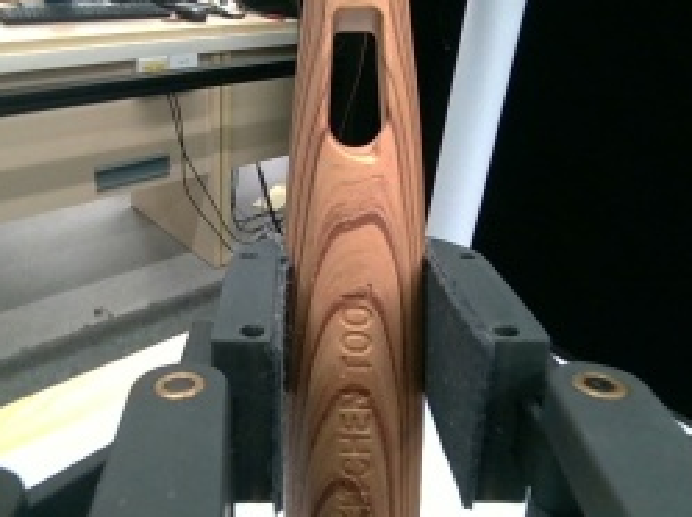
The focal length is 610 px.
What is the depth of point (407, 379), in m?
0.096
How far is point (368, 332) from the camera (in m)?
0.094
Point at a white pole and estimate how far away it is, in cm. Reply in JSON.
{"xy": [476, 76], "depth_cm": 24.5}
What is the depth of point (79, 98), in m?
1.053
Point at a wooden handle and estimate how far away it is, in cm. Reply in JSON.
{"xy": [357, 284], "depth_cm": 9.4}
